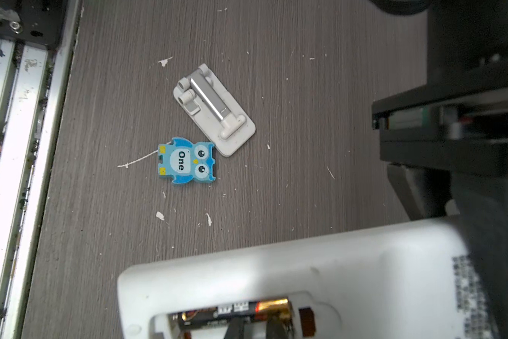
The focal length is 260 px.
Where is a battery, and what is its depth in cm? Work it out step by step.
Location: (254, 311)
Endpoints: (171, 317), (290, 311)
Apparent size = √((290 − 171)² + (317 − 311)²) = 119 px
True size ≈ 4.6 cm
Distance from the camera = focal length × true size / apparent size = 260 × 4.6 / 119 = 10.1 cm
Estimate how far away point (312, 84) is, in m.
0.438
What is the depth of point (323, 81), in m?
0.449
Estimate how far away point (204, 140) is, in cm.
35.2
